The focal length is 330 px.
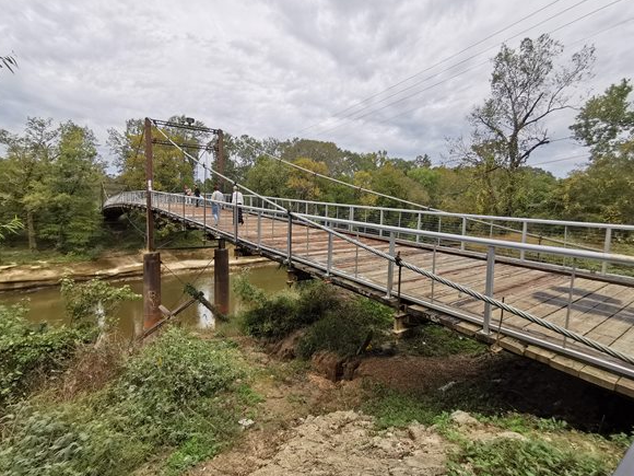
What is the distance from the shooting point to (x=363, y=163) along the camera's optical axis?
1699 inches

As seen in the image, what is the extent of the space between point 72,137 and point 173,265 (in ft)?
32.5

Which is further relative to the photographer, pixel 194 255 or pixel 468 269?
pixel 194 255

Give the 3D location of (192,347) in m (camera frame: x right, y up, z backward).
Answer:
(-1.95, -1.71, -5.32)

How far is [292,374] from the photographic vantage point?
5.49 metres

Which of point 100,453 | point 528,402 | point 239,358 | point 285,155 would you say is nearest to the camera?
point 100,453

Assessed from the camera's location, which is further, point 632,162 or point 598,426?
point 632,162

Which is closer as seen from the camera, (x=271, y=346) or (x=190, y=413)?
(x=190, y=413)

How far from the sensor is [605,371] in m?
2.55

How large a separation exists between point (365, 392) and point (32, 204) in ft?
65.3

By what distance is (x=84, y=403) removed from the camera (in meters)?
3.94

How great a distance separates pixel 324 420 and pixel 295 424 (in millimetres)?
409

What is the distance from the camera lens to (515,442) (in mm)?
2318

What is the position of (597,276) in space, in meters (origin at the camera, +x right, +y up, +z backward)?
(3.83, -0.52, -4.56)

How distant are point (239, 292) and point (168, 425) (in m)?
6.19

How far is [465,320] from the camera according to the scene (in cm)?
332

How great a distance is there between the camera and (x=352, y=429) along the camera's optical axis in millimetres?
3519

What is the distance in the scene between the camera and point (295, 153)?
38779 mm

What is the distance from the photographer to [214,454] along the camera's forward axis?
11.0ft

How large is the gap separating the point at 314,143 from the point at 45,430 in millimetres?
39234

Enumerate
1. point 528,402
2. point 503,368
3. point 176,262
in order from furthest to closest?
1. point 176,262
2. point 503,368
3. point 528,402

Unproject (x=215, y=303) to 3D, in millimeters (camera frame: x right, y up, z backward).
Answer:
(-3187, -2058, -10615)

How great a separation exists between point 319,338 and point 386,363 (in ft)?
4.79
